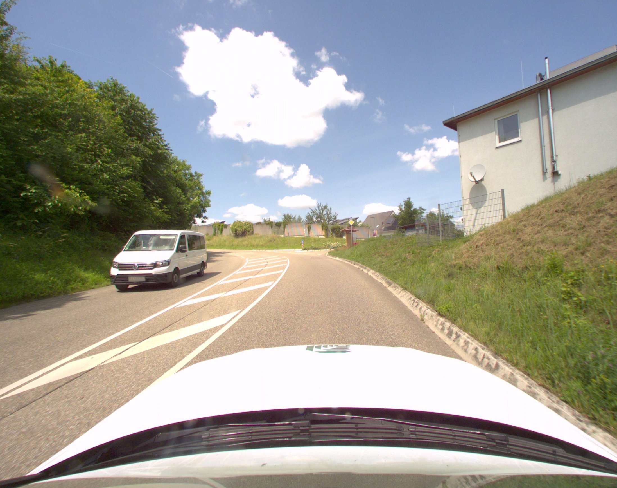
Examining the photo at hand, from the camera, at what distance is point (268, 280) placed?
12348 millimetres

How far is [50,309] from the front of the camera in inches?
311

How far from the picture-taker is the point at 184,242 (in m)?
12.0

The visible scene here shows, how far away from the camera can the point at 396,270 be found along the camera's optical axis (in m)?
10.9

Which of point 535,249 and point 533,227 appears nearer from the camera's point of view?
point 535,249

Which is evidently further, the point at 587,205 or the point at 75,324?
the point at 75,324

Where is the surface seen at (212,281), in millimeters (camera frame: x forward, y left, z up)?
(12762, 4319, -1664)

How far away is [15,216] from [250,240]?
57.2 metres

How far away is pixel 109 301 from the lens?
8.53 m

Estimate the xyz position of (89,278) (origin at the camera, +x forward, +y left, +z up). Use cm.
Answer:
(1204, 912, -142)

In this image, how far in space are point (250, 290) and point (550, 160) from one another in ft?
39.8

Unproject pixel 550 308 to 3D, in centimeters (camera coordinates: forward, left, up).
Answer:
(338, -317, -83)

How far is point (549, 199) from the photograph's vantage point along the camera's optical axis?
6.83 metres

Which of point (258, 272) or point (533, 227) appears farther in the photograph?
point (258, 272)

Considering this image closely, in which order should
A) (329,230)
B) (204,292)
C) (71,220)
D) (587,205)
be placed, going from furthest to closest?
(329,230) > (71,220) > (204,292) > (587,205)

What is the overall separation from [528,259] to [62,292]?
46.7 ft

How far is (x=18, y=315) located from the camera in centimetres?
722

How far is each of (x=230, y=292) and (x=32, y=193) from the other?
360 inches

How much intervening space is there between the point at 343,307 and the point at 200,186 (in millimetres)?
43666

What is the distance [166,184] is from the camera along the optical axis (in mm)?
24824

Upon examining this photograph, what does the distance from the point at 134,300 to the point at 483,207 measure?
13.7 m

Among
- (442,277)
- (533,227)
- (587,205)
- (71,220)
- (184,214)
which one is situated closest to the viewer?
(587,205)

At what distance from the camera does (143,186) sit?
74.4 ft
